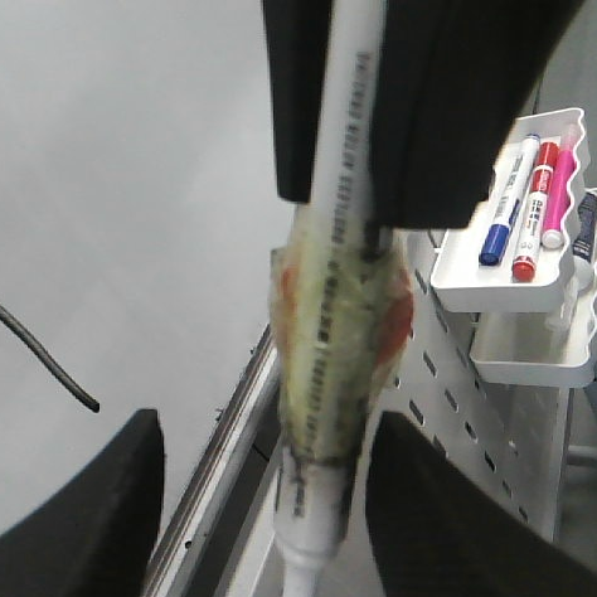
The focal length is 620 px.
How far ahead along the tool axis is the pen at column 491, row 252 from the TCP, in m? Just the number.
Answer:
0.331
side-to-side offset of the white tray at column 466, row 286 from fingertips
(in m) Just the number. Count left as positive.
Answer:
-0.144
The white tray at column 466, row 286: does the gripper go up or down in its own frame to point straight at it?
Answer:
down
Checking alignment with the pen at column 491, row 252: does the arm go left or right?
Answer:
right
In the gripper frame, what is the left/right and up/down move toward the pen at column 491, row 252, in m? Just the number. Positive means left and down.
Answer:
[-0.168, 0.070]
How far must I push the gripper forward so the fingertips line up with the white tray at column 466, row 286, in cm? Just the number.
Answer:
30.7
